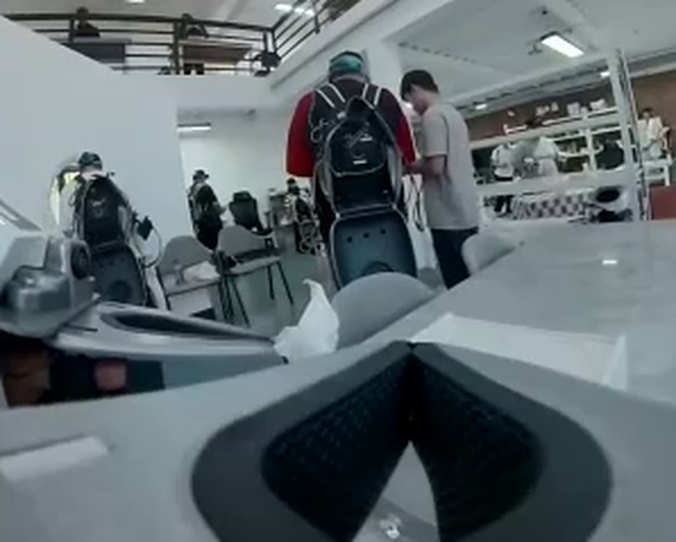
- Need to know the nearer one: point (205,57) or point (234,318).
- Point (234,318).
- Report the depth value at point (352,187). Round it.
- 1.3 metres.
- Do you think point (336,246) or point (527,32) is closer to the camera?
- Point (336,246).
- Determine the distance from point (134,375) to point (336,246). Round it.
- 1.2 metres.
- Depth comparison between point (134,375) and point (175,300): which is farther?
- Point (175,300).
